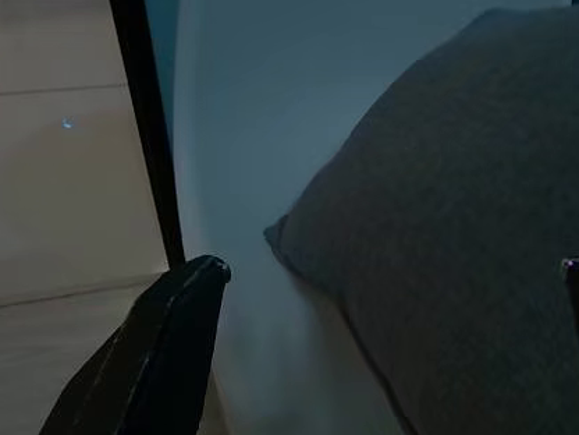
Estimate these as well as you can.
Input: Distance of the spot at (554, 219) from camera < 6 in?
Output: no
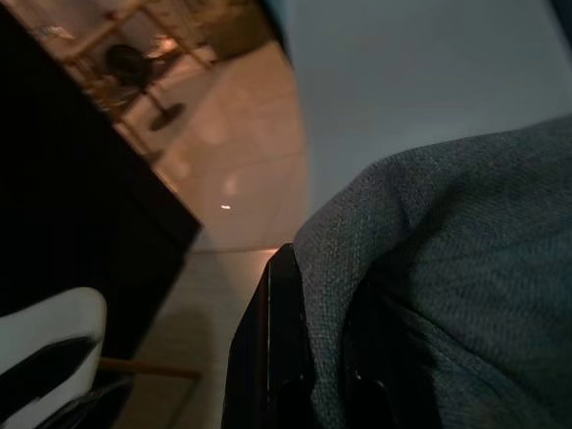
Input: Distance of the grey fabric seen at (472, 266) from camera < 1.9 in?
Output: no
